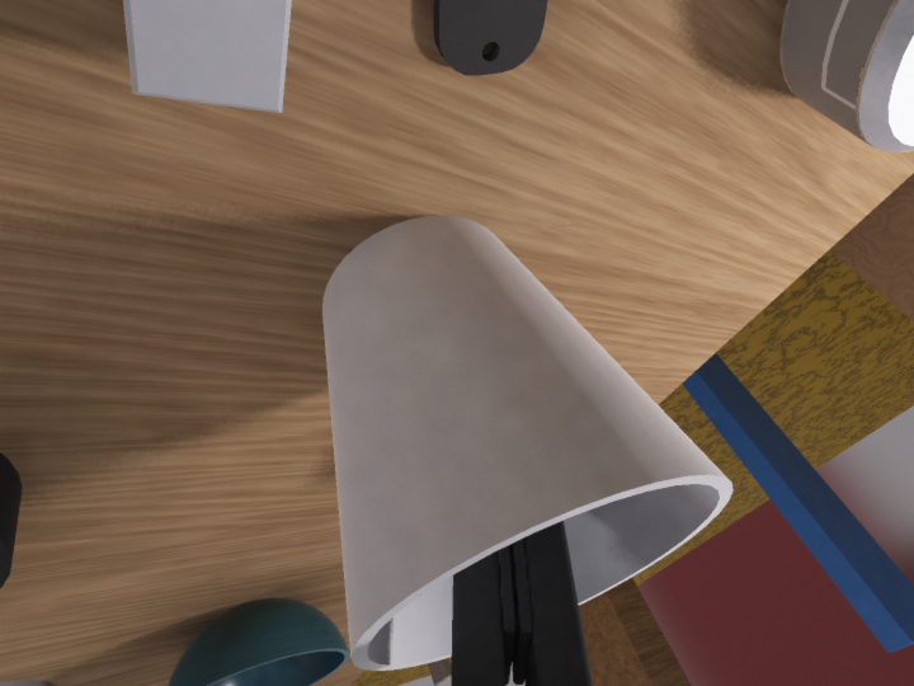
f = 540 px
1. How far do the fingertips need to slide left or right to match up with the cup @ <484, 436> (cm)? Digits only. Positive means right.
-0.7
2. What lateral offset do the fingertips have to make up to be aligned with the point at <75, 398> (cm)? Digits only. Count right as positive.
-11.9
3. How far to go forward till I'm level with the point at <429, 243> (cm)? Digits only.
4.1
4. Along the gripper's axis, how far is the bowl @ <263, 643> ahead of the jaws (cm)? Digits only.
4.9
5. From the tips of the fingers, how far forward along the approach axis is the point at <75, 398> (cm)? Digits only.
2.7
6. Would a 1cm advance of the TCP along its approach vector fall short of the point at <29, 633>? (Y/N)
Y
